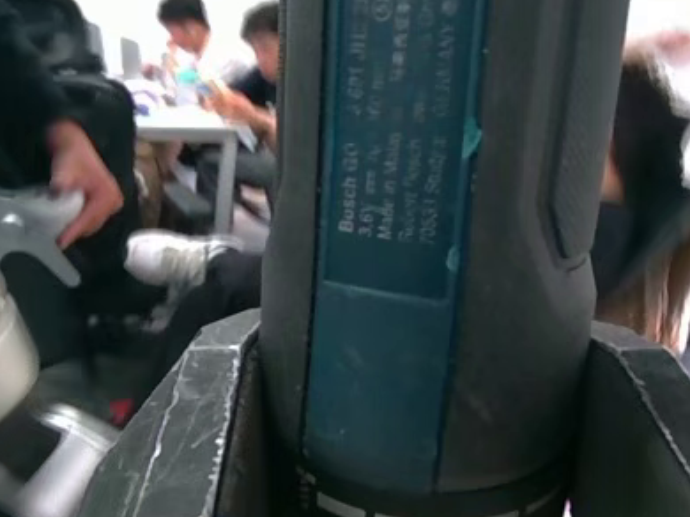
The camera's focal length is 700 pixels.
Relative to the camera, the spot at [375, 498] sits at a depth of 2.9 inches.
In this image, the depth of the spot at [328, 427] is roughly 2.9 inches.
